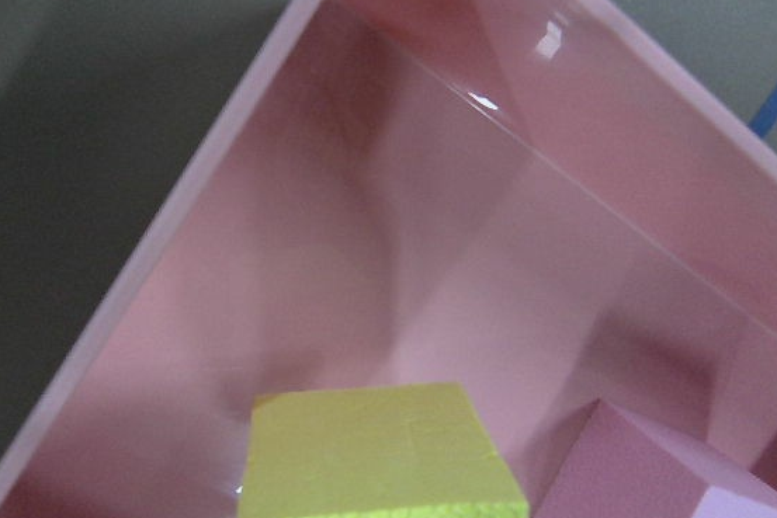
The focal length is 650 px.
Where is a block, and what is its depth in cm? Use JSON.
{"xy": [391, 473], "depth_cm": 13.7}
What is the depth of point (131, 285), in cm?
11.6
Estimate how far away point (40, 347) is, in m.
0.219
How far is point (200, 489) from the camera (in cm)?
24.2
